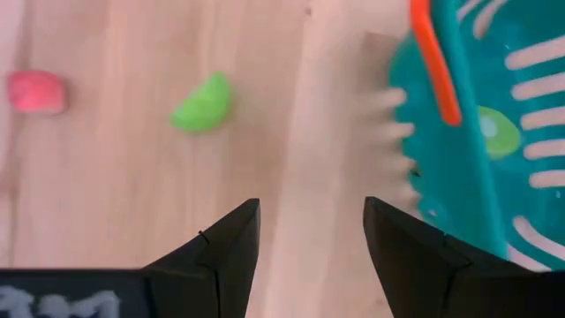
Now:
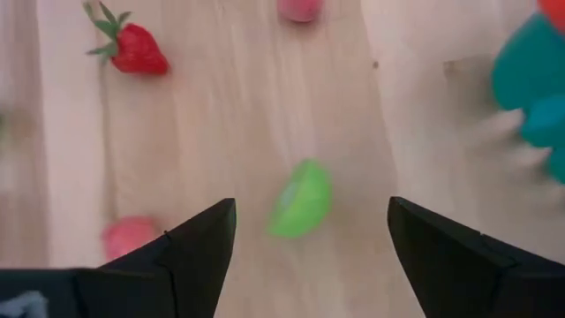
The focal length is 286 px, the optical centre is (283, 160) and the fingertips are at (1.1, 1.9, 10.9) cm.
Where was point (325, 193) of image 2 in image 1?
[223, 98]
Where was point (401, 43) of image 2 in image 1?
[337, 1]
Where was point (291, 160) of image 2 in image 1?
[209, 69]
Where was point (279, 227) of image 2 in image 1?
[180, 121]
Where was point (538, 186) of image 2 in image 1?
[392, 154]
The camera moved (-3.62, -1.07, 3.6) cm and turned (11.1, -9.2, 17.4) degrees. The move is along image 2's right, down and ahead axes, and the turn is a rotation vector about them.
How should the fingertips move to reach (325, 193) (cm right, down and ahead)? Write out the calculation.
Match in image 1: (223, 98)
Lens distortion: small
Without the rotation = (223, 98) rotated by (-11.1, 9.2, -17.4) degrees = (263, 167)
Disparity in x = 263 - 325 = -62 px
Pixels from centre = 263 - 283 = -20 px
Depth = (focal length * move right - pixels from centre * move ahead) / disparity = (286 * (-3.62) - (-20) * 3.6) / (-62) = (-1035.32 - (-72)) / (-62) = -963.32 / (-62) = 15.5 cm
Right of the camera = (x - centre x) * depth / focal length = (325 - 283) * 15.5 / 286 = 2.3 cm
Down from the camera = (y - centre y) * depth / focal length = (193 - 160) * 15.5 / 286 = 1.8 cm
Offset = (right, down, depth) - fingertips = (2.3, 1.8, 15.5) - (1.1, 1.9, 10.9) = (1.2, -0.1, 4.6) cm
Between the fingers? no
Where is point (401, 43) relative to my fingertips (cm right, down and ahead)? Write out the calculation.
Match in image 1: (337, 1)
Lens distortion: small
Without the rotation = (337, 1) rotated by (-11.1, 9.2, -17.4) degrees = (339, 49)
Disparity in x = 339 - 401 = -62 px
Pixels from centre = 339 - 283 = 56 px
Depth = (focal length * move right - pixels from centre * move ahead) / disparity = (286 * (-3.62) - 56 * 3.6) / (-62) = (-1035.32 - 201.6) / (-62) = -1236.92 / (-62) = 20.0 cm
Right of the camera = (x - centre x) * depth / focal length = (401 - 283) * 20.0 / 286 = 8.3 cm
Down from the camera = (y - centre y) * depth / focal length = (43 - 160) * 20.0 / 286 = -8.2 cm
Offset = (right, down, depth) - fingertips = (8.3, -8.2, 20.0) - (1.1, 1.9, 10.9) = (7.2, -10.1, 9.1) cm
Between the fingers? no
